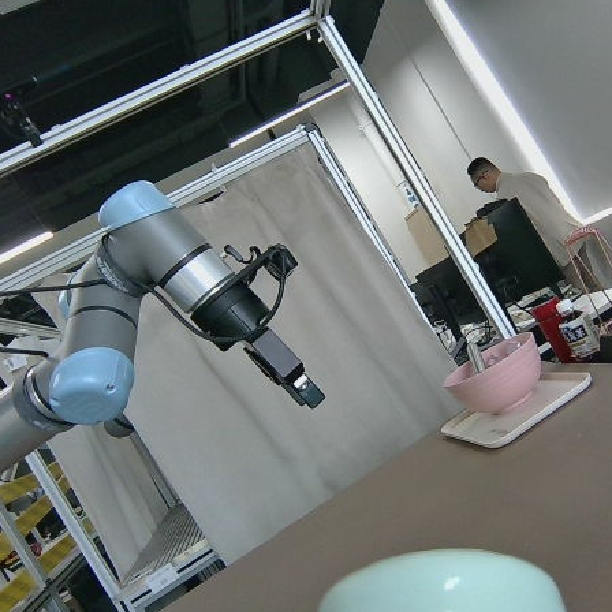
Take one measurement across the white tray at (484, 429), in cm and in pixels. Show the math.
Physical size ≈ 24.9 cm
Opposite edges: (462, 439), (590, 376)
Size in the image = sqrt((590 - 462)^2 + (439 - 376)^2) = 143 px
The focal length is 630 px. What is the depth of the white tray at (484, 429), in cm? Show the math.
Distance from the camera = focal length * physical size / size in the image = 630 * 24.9 / 143 = 109.7 cm
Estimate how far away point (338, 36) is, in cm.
140.5
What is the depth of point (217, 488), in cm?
184.1
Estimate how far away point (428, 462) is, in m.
1.162
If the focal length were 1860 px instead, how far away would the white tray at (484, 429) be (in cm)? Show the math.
Distance from the camera = focal length * physical size / size in the image = 1860 * 24.9 / 143 = 323.9 cm
